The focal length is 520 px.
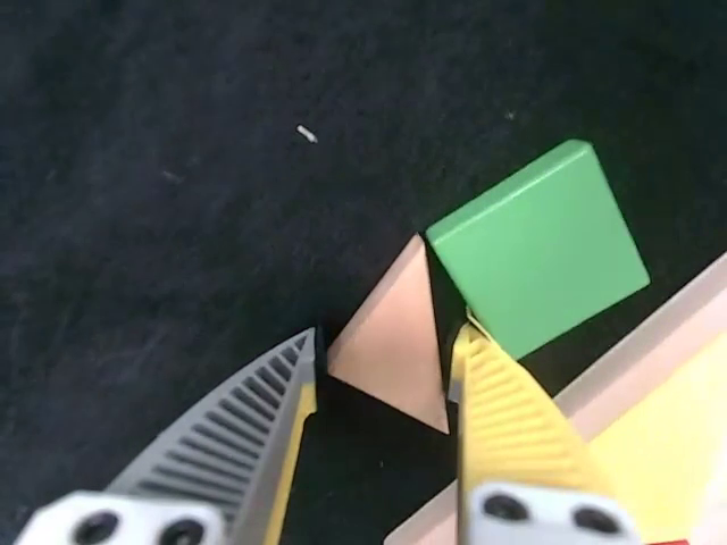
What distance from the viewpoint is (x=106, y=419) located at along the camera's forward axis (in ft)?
0.41

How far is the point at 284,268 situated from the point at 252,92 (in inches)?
1.46

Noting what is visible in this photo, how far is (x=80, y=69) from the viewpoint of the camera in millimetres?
97

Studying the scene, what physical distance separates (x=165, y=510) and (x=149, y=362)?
0.173 feet

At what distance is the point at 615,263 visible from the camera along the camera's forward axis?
0.11 meters

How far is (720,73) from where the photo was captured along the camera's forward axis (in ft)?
0.35

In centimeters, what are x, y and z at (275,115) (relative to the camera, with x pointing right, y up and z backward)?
(-1.5, 3.0, -10.2)

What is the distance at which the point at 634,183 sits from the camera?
0.11m

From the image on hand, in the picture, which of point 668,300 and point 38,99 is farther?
point 668,300

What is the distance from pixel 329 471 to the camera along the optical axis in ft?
0.44

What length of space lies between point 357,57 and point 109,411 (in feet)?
0.32

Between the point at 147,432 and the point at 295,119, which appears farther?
the point at 147,432

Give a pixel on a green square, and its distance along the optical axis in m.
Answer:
[534,243], 0.109 m

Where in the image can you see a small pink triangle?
(392,342)

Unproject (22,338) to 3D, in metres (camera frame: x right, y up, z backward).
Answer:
(-0.073, -0.016, -0.115)

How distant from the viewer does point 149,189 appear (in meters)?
0.10

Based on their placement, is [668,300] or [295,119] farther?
[668,300]

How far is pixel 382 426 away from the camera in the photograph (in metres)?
0.13
